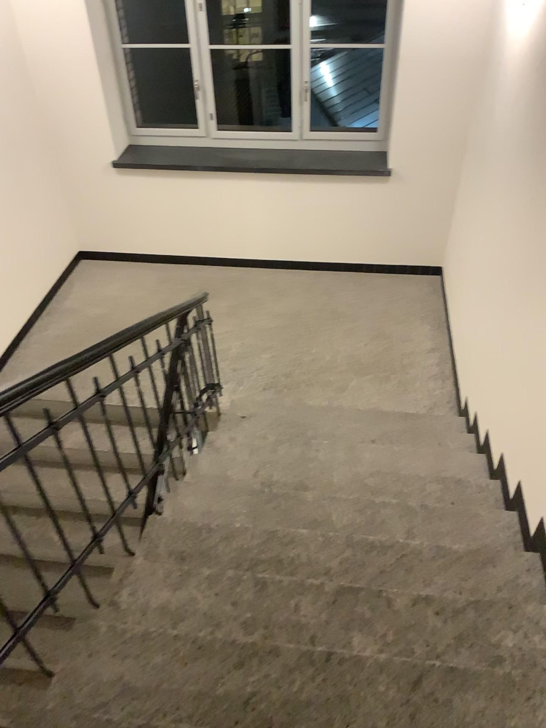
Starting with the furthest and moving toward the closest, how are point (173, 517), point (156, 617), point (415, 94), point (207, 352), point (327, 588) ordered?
point (415, 94), point (207, 352), point (173, 517), point (327, 588), point (156, 617)

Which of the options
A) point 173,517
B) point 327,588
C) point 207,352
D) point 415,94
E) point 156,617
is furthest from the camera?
point 415,94

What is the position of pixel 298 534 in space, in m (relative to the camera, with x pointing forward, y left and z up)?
(2.49, -0.11, -0.74)

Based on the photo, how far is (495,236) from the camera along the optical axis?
3.40 meters

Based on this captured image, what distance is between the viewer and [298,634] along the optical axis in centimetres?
191

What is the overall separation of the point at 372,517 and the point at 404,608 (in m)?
0.61

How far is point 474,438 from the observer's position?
11.1 feet

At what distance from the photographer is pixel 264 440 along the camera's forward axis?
3.53m

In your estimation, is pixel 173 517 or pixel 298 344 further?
pixel 298 344

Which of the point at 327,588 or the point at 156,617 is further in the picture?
the point at 327,588

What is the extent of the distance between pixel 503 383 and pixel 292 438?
1.22 m

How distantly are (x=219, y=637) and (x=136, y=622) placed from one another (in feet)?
0.87

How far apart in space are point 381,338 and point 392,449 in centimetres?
160

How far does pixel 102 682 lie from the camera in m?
1.71

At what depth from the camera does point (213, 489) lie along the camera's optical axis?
2893 millimetres

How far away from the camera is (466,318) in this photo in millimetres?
3676

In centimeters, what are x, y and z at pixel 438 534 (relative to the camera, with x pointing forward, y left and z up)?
(248, -69, -74)

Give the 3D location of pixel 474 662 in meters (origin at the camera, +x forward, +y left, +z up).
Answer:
(1.79, -0.60, -0.91)

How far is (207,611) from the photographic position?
200 centimetres

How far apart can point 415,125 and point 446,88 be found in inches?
13.4

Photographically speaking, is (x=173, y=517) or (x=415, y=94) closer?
(x=173, y=517)

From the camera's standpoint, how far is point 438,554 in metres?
2.35

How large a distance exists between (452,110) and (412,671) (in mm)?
4122
